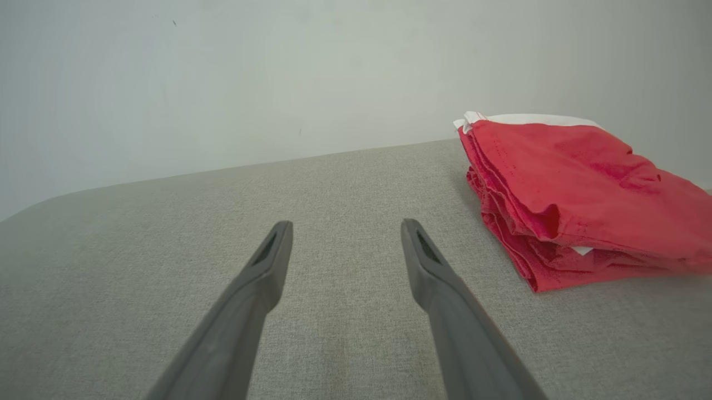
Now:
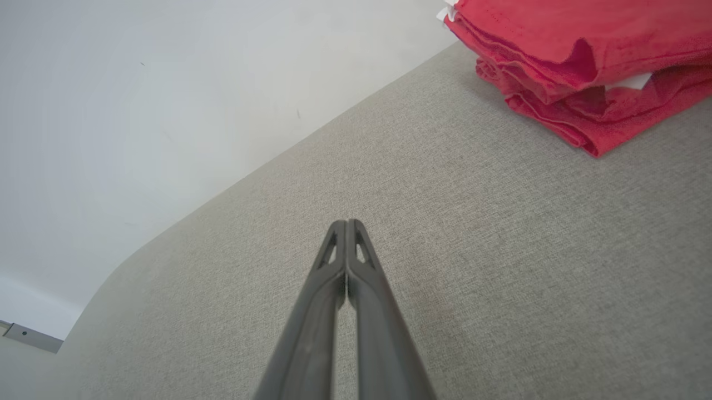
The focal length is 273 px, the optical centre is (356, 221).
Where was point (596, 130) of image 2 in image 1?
[541, 271]
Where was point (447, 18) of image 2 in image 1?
[461, 128]
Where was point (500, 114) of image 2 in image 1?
[474, 222]
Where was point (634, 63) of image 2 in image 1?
[585, 239]
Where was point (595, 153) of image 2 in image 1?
[535, 289]
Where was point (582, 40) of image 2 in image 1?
[555, 205]
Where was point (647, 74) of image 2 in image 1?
[591, 248]
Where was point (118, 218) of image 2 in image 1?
[71, 150]
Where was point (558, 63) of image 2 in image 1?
[532, 212]
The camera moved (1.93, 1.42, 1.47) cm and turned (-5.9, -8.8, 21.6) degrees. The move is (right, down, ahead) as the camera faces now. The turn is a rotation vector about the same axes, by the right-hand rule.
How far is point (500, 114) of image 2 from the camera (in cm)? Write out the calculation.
Same point in image 1: (474, 222)
Lens distortion: small
Without the rotation = (474, 222) rotated by (5.9, 8.8, -21.6) degrees = (514, 137)
Parallax in y = 137 - 114 = 23 px
Pixels from centre = 137 - 221 = -84 px
Depth = (focal length * move down - pixels from centre * move ahead) / parallax = (273 * 1.42 - (-84) * 1.47) / 23 = (387.66 - (-123.48)) / 23 = 511.14 / 23 = 22.2 cm
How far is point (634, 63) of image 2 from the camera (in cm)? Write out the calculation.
Same point in image 1: (585, 239)
Lens distortion: too large to triangulate
Estimated depth: about 12.0 cm
